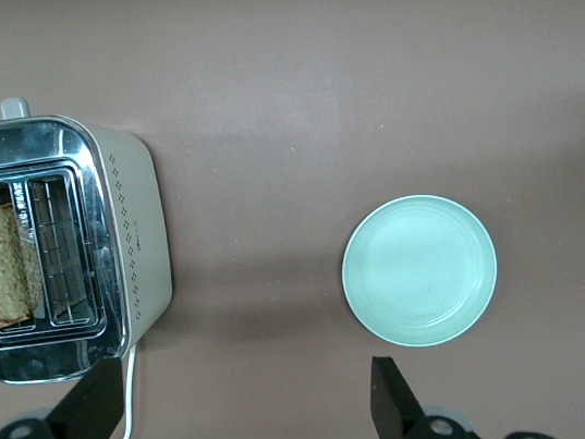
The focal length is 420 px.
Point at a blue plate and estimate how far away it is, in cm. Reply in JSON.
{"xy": [419, 256], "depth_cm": 55.6}
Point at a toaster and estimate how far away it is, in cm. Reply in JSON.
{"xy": [78, 182], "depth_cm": 37.9}
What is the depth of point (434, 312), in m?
0.562
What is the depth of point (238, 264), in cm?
56.7
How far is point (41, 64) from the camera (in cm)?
55.1
